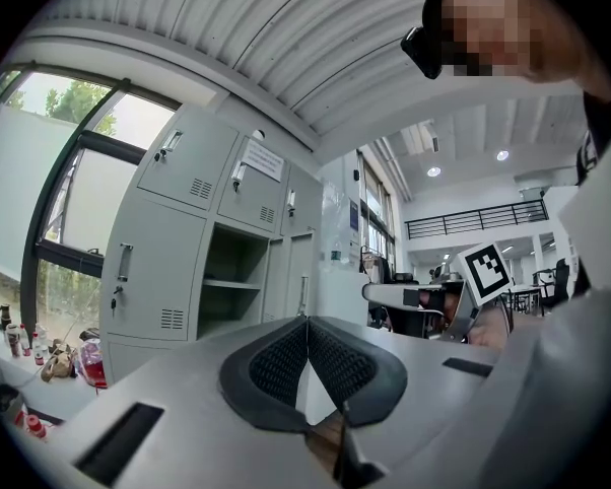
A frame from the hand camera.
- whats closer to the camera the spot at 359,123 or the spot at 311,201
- the spot at 311,201
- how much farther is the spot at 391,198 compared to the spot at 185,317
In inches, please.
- roughly 216.0 inches
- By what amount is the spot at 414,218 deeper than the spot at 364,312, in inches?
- roughly 187.9 inches
